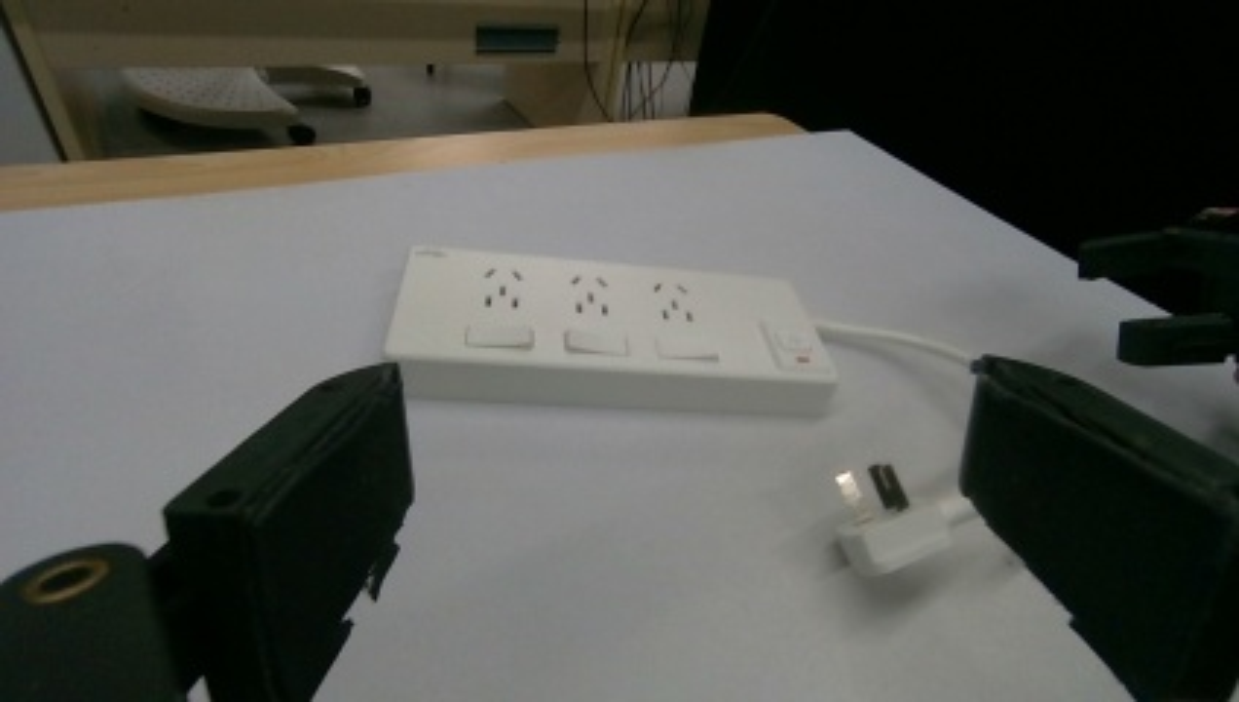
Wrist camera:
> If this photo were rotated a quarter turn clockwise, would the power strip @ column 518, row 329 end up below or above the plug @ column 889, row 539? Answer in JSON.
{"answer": "above"}
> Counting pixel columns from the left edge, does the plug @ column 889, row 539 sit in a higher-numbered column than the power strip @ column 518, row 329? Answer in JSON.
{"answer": "yes"}
